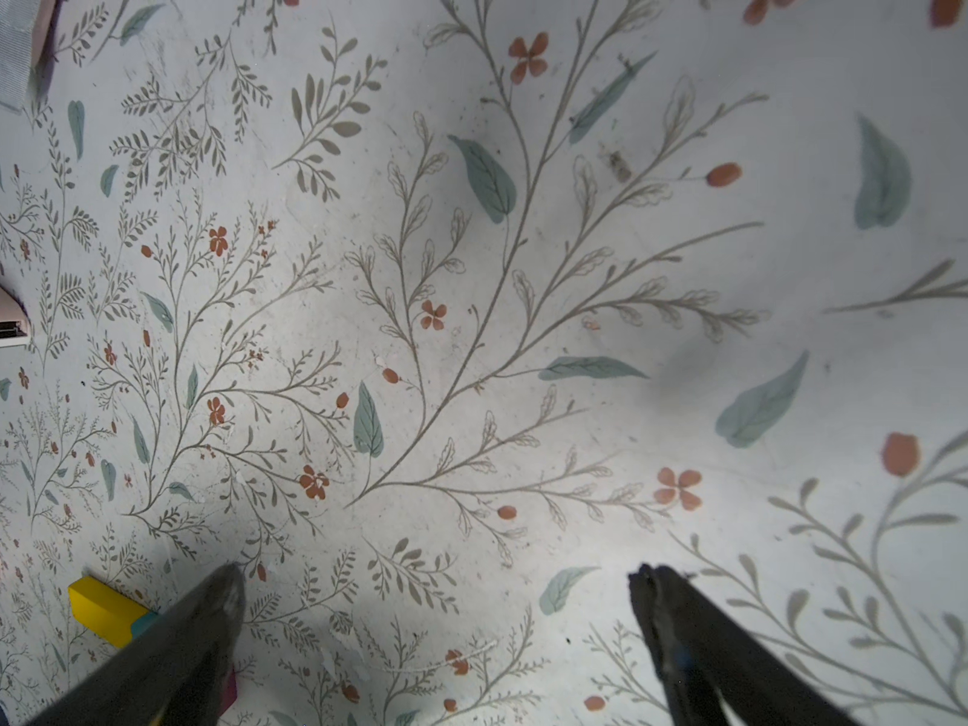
(1) In this wrist-cam shot, is the yellow block at 105,611 right of the fingers? Yes or no?
Solution: no
(2) In the gripper's camera frame: up or down to point at the yellow block at 105,611?
Solution: down
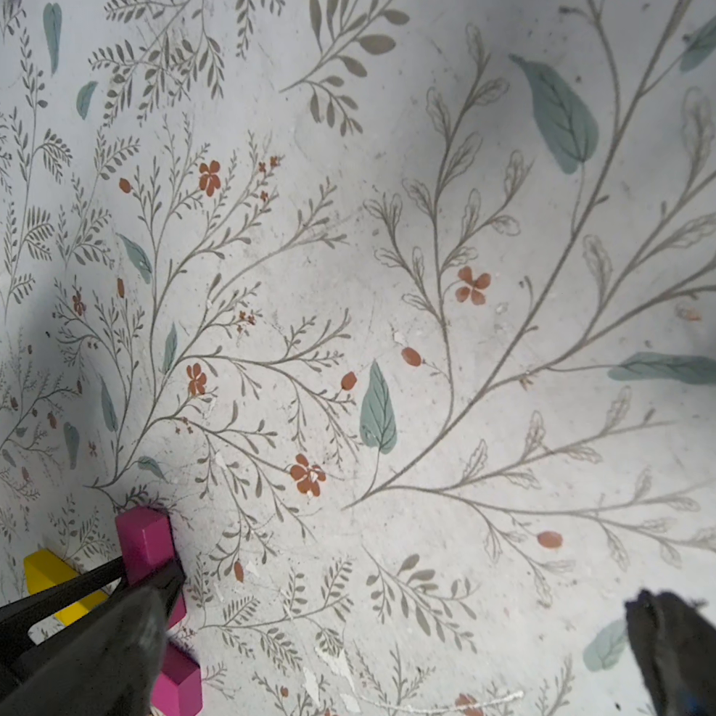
(3) In this wrist-cam shot, is the long magenta plastic brick at 176,698 right of the fingers? Yes or no?
Solution: no
(4) In the gripper's camera frame: up or down to point at the long magenta plastic brick at 176,698?
Solution: down
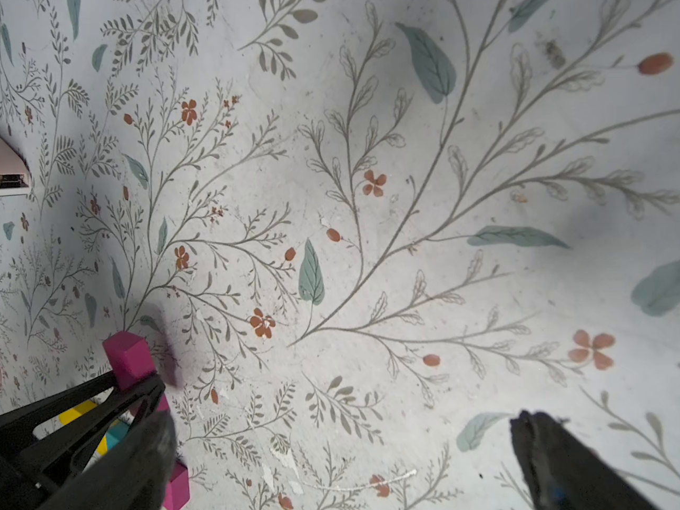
(5) In this wrist-cam shot, is the magenta block at 180,495 right of the fingers? Yes or no?
Solution: no
(6) In the gripper's camera frame: up or down to point at the magenta block at 180,495?
Solution: down
